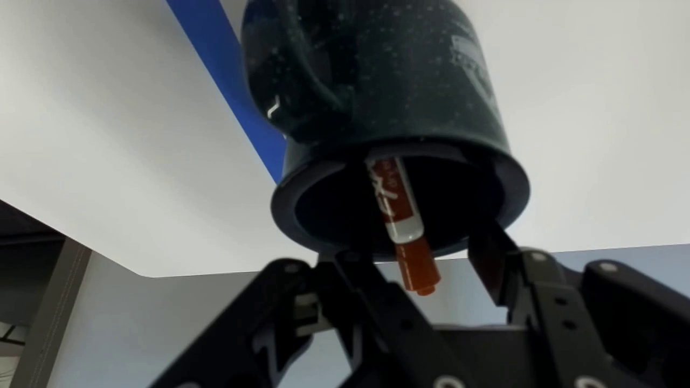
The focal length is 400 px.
The spot at pixel x=357, y=334 or the spot at pixel x=578, y=64: which one is nearer the camera? spot at pixel x=357, y=334
The marker at x=396, y=199 or the cup at x=388, y=81: which one is nearer the camera? cup
The spot at pixel x=209, y=166 or the spot at pixel x=563, y=275: which one is nearer the camera? spot at pixel x=563, y=275
The spot at pixel x=37, y=229 or the spot at pixel x=152, y=136: which one is nearer the camera? spot at pixel x=152, y=136
What distance is there between the cup at x=388, y=81 and the marker at x=396, y=199, in cm? Just the number. 5.8
What is the depth value of the spot at pixel x=33, y=158, in cm? Just the number. 28.2
The spot at pixel x=33, y=158 from the spot at pixel x=563, y=275, distance, in cm? Just the number. 33.5
